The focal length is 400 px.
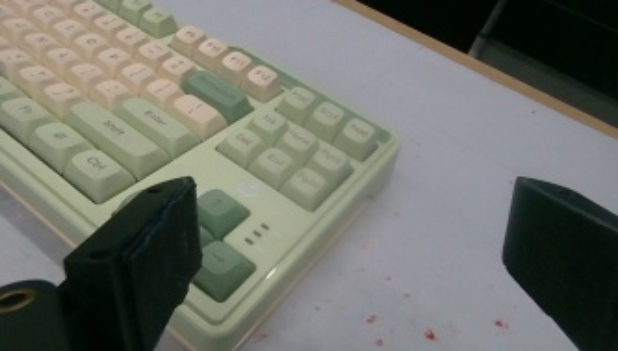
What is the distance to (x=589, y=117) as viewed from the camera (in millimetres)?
429

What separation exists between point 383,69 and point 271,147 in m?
0.213

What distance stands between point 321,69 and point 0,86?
221 millimetres

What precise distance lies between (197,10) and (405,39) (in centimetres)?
21.7

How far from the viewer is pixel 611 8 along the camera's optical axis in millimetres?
1298

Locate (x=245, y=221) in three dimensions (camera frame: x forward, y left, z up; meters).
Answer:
(0.169, 0.026, -0.019)

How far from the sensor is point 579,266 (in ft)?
0.244

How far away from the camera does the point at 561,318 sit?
7.8 cm

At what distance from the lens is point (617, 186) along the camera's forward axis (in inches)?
12.63

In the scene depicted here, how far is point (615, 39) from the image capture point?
4.381ft

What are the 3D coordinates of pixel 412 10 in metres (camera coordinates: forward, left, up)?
(1.753, -0.452, 0.716)

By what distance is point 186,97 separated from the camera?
0.686 feet

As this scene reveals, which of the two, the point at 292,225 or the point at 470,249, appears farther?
the point at 470,249

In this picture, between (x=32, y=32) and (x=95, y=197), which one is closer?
(x=95, y=197)

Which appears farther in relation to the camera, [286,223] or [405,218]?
[405,218]

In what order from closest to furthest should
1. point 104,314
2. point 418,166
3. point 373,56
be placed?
point 104,314 < point 418,166 < point 373,56

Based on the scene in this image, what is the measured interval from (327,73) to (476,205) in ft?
0.529

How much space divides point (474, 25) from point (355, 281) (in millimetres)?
1646

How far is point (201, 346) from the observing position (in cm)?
13.9

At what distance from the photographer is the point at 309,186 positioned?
0.183 meters

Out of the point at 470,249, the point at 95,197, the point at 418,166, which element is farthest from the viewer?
the point at 418,166

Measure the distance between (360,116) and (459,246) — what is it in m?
0.093

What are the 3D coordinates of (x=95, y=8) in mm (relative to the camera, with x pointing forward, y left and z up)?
(250, 129, 101)
